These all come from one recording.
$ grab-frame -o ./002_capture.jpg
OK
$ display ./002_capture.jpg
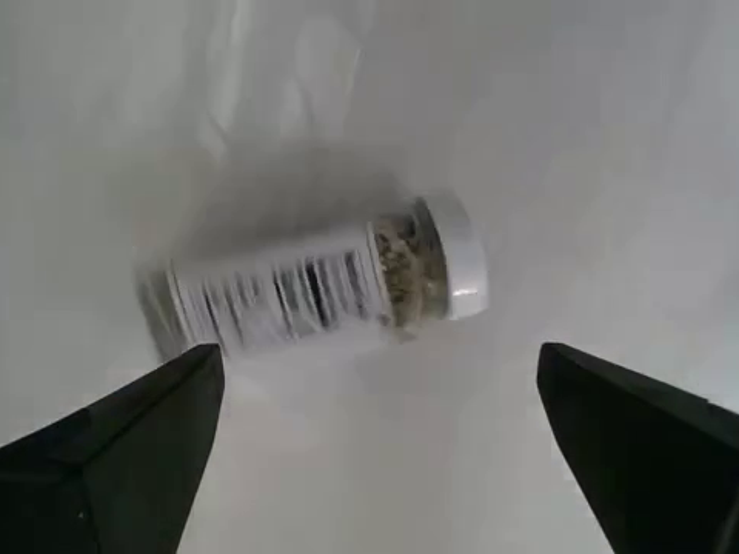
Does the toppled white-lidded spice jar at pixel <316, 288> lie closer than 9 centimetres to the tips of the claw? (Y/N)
Y.
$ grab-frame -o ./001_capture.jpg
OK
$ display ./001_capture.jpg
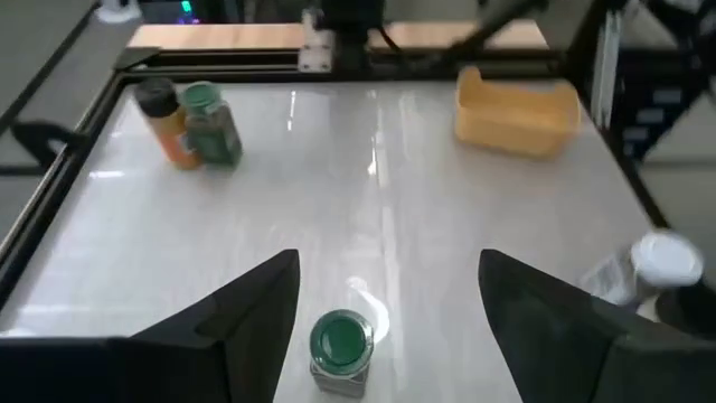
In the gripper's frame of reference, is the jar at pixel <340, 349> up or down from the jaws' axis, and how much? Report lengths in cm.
down by 11.8
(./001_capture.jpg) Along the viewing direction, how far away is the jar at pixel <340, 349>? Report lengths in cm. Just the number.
24.2
